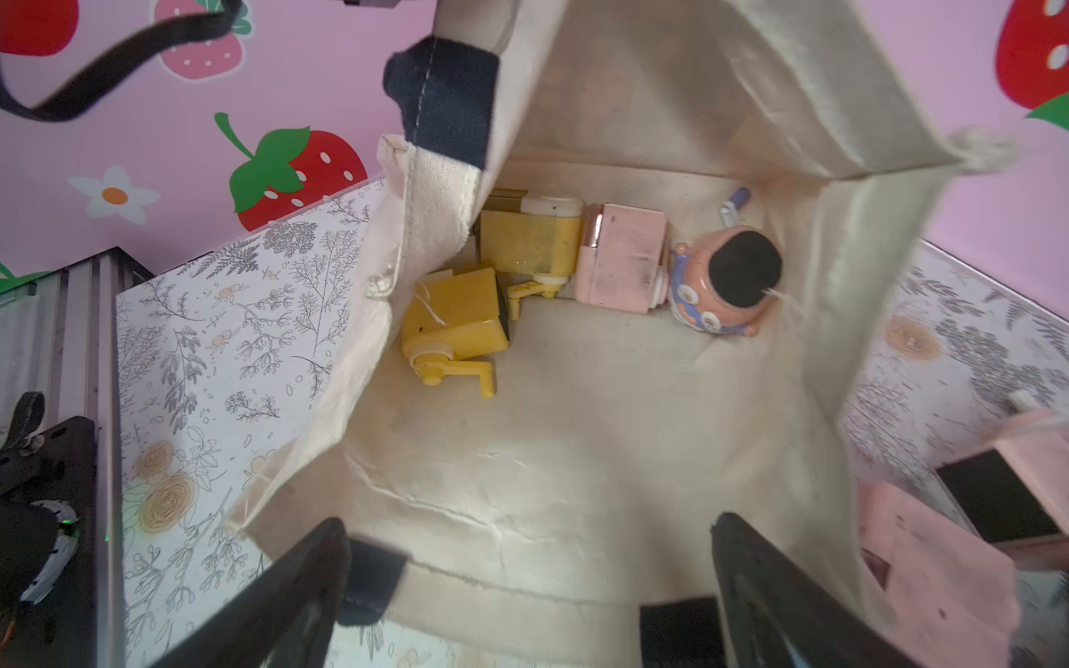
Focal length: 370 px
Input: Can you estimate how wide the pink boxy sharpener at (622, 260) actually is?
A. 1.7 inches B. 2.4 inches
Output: B. 2.4 inches
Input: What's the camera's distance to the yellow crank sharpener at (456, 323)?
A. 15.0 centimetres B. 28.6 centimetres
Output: B. 28.6 centimetres
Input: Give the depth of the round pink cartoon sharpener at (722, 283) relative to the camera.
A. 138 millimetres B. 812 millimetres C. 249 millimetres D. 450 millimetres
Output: C. 249 millimetres
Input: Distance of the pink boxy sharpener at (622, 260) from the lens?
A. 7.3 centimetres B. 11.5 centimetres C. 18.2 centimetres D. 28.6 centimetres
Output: D. 28.6 centimetres
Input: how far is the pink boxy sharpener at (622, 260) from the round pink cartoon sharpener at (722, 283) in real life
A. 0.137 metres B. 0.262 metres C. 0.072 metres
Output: C. 0.072 metres
